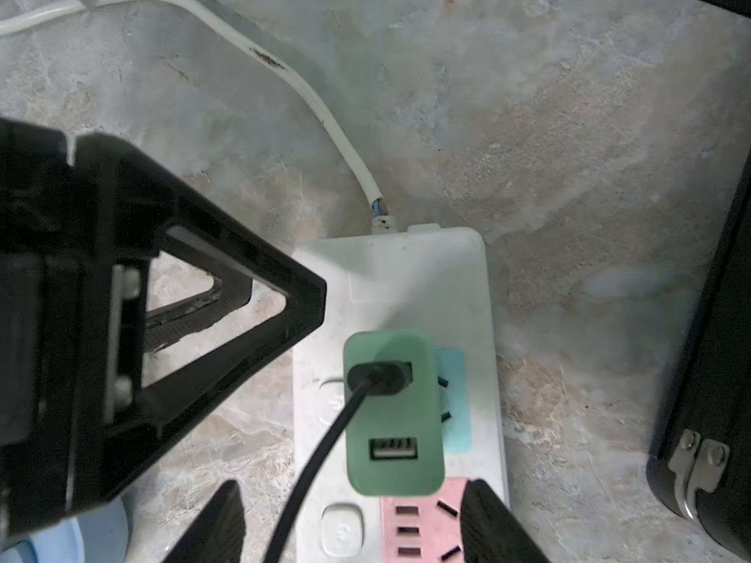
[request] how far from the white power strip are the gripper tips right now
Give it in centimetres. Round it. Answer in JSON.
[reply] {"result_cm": 8}
